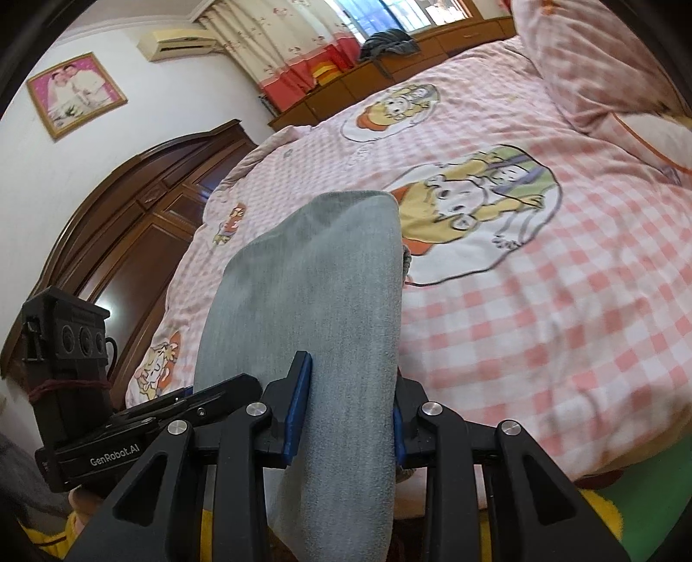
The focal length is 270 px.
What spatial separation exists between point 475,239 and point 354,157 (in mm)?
520

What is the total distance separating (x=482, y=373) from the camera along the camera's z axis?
16.6cm

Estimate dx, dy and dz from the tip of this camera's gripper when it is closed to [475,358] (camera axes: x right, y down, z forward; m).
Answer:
(0.095, 0.014, 0.047)

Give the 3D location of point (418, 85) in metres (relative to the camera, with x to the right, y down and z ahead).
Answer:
(0.227, -0.646, 0.634)

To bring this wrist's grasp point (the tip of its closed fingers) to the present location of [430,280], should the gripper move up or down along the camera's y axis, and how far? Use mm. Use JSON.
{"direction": "up", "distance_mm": 46}

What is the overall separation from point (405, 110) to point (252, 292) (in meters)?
0.749

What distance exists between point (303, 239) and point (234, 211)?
88.1 centimetres

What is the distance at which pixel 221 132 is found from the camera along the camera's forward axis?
4.748 feet

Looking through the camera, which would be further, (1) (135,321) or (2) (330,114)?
(2) (330,114)

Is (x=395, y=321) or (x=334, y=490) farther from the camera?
(x=395, y=321)

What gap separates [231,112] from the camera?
1.663 m

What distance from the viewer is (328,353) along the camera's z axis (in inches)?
4.36

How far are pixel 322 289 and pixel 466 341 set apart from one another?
0.411 ft

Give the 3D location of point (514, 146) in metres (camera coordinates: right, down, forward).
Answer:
(0.245, -0.211, 0.292)

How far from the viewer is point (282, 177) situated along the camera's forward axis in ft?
2.899

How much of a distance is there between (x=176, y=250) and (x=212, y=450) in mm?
1082

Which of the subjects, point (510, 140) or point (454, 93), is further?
point (454, 93)

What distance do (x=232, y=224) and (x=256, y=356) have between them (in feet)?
2.780

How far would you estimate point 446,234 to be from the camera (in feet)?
0.925

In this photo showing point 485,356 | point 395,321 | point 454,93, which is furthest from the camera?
point 454,93

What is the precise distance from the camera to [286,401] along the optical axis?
83 mm

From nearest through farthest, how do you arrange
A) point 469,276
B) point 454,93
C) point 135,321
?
point 469,276 → point 454,93 → point 135,321

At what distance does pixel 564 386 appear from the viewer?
0.392ft

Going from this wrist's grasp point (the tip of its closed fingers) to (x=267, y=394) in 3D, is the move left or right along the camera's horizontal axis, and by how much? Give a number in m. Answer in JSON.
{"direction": "left", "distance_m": 0.029}

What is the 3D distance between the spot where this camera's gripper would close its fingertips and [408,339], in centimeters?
10.9

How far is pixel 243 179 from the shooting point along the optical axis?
3.736 feet

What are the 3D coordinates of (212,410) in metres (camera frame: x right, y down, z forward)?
(-0.067, 0.060, 0.111)
